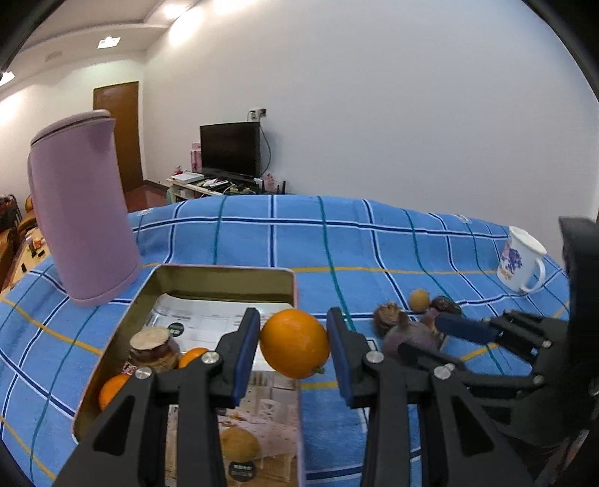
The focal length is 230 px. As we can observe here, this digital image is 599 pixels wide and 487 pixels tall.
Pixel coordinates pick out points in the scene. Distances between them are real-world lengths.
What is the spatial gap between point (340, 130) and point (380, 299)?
130.7cm

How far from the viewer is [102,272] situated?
204 mm

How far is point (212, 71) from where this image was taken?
1.587m

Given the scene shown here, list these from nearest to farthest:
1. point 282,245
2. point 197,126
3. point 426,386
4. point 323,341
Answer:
point 426,386
point 323,341
point 282,245
point 197,126

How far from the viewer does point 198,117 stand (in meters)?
1.958

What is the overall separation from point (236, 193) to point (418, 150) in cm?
122.7

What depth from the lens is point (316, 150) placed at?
1.407 meters

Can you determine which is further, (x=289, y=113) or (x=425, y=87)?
(x=289, y=113)

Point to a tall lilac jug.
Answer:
[82, 217]

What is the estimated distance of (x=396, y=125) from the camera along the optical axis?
103.7 cm

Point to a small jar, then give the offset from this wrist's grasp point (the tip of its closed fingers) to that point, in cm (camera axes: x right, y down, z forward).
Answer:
[154, 350], offset (-10.1, 3.4, 0.3)

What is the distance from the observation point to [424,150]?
1004 millimetres

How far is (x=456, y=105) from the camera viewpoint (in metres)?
0.771

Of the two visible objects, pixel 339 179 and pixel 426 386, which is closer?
pixel 426 386

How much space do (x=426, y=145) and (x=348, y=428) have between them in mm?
1319

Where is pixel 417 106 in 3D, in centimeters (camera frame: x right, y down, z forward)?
(67.6, -81.7, 91.5)

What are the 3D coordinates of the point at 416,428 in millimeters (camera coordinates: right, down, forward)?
(96, 135, 122)

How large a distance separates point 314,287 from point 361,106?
129.9 centimetres

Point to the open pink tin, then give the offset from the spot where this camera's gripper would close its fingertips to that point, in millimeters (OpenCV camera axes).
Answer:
(225, 271), offset (-67, -20, 87)

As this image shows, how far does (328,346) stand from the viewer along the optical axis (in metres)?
0.111
